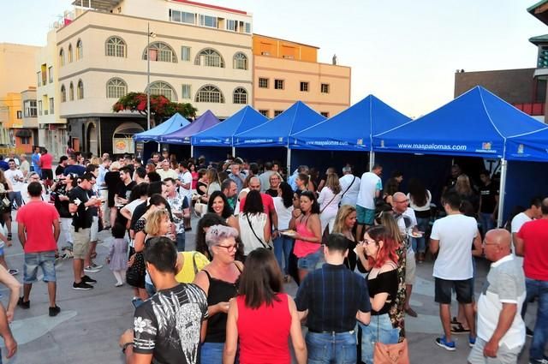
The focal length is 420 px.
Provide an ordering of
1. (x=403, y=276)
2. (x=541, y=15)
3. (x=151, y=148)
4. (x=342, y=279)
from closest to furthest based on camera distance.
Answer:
(x=342, y=279)
(x=403, y=276)
(x=541, y=15)
(x=151, y=148)

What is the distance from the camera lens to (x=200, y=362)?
2.71 meters

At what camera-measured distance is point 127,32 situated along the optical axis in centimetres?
3312

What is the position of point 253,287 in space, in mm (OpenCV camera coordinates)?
(-123, 620, 2447)

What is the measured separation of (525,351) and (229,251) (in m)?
3.61

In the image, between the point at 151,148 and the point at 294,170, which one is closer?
the point at 294,170

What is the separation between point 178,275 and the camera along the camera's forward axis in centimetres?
325

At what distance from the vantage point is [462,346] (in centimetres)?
447

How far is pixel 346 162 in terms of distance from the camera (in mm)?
13961

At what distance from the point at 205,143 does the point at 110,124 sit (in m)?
20.8

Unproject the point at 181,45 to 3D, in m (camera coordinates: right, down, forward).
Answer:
(-7.89, -11.68, 35.66)

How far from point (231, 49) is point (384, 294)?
3760cm

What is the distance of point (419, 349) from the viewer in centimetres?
441

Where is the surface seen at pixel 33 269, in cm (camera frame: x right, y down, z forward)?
(-310, 113, 536)

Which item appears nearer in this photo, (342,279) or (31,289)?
(342,279)

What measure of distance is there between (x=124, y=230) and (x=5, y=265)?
78.5 inches

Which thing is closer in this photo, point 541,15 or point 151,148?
point 541,15

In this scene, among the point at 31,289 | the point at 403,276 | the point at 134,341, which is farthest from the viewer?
the point at 31,289

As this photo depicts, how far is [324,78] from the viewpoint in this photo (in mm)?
42812

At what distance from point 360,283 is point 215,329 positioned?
103 cm

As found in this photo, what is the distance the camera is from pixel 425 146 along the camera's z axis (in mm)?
8023

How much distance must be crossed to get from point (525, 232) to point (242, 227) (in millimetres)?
3021

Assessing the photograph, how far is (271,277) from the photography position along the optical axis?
8.22 feet
